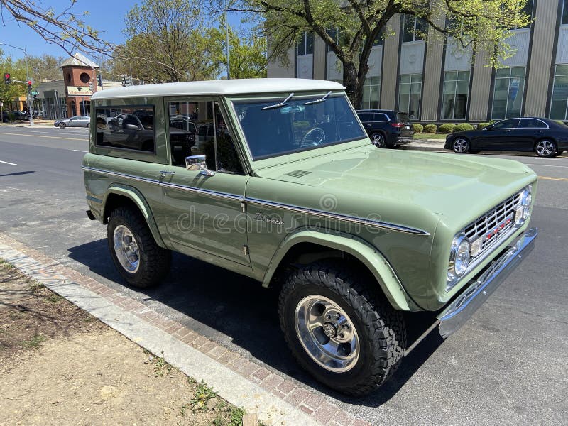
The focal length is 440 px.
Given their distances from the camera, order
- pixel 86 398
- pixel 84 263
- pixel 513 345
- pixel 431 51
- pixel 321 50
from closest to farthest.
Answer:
1. pixel 86 398
2. pixel 513 345
3. pixel 84 263
4. pixel 431 51
5. pixel 321 50

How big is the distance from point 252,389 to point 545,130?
644 inches

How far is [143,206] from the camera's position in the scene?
4184mm

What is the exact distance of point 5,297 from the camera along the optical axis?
4383 millimetres

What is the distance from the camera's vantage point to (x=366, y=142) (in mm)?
4543

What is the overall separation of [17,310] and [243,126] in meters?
2.78

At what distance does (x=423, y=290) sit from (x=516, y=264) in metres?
1.24

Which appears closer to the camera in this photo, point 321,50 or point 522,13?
point 522,13

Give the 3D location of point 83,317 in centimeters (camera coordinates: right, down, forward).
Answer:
(-181, 95, 398)

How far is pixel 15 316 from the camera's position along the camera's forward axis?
400 cm

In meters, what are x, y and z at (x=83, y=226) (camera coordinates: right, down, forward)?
(-3.32, 0.22, 7.28)

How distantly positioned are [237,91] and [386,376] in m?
2.31

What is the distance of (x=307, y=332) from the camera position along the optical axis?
3.08m

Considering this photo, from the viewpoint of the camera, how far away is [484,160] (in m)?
4.01

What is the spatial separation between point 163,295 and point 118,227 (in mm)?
868

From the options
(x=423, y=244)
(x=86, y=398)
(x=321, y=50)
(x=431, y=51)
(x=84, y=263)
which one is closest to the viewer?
(x=423, y=244)

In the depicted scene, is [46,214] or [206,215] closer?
[206,215]

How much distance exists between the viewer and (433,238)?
7.75 ft

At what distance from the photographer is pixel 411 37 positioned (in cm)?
2827

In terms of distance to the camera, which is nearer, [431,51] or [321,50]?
[431,51]

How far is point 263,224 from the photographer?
3.14 m

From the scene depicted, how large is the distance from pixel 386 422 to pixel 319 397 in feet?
1.51

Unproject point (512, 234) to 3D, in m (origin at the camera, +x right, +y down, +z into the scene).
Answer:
(1.78, 0.17, 3.43)
